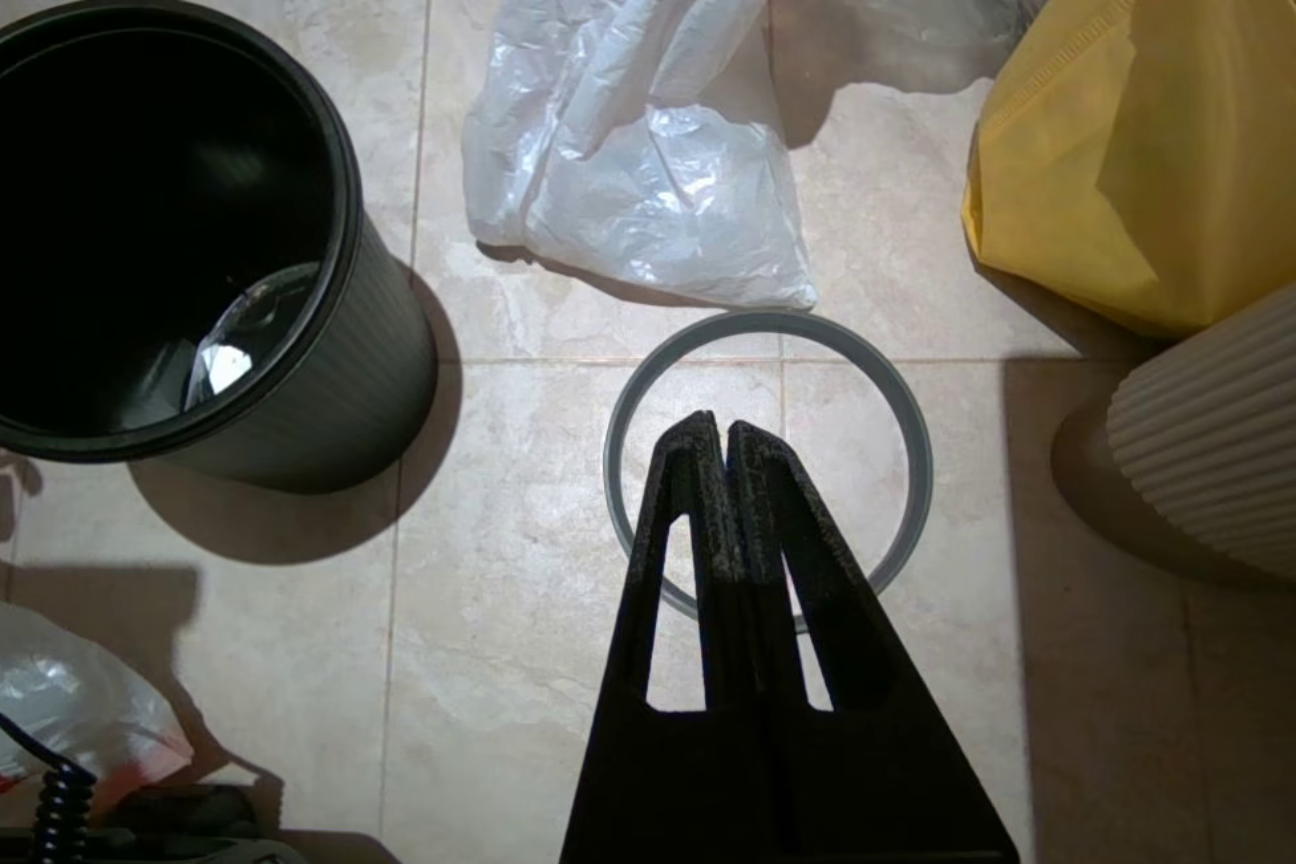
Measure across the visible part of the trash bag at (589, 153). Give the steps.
Real size ≈ 25.1 cm
Endpoints: (464, 153), (786, 153)
Size in pixels = 786 - 464 = 322 px
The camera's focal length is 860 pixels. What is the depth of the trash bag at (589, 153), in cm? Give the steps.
Depth = focal length × real size / size in pixels = 860 × 25.1 / 322 = 67.0 cm
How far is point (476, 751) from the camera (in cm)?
64.2
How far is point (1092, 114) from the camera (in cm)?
55.3
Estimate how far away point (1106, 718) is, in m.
0.639
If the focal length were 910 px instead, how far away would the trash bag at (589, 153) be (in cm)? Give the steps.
Depth = focal length × real size / size in pixels = 910 × 25.1 / 322 = 70.9 cm
